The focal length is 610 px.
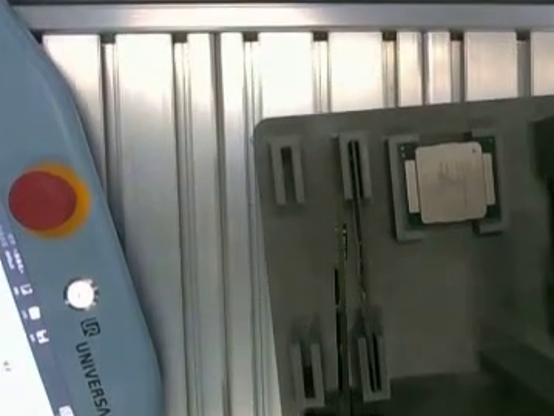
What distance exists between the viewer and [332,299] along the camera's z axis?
1.125 ft

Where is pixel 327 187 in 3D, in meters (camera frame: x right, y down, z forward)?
(0.029, -0.011, 0.343)

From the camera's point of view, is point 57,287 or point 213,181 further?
point 213,181

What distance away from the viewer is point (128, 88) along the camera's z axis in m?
0.35

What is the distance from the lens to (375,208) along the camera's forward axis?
34.3 cm

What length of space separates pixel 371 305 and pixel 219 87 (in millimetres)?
152

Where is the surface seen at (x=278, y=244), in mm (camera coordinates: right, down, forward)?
(1, 21, 344)

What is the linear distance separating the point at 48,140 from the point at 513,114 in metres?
0.25

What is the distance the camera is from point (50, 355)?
0.32 m

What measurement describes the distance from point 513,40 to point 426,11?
0.177 feet

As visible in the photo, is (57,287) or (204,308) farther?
(204,308)

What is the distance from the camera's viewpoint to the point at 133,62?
352 millimetres

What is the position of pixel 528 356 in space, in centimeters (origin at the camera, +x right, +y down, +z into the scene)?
(13.7, 8.1, 31.7)

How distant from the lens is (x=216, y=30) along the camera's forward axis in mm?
352

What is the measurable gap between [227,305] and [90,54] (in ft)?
0.53

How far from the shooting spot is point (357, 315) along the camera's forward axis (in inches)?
13.43

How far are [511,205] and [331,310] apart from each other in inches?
4.75

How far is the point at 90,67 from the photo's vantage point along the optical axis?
35.1cm

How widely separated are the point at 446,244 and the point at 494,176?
4.6 cm

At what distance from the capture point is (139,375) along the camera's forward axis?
0.32 metres

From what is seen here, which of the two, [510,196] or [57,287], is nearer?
[57,287]
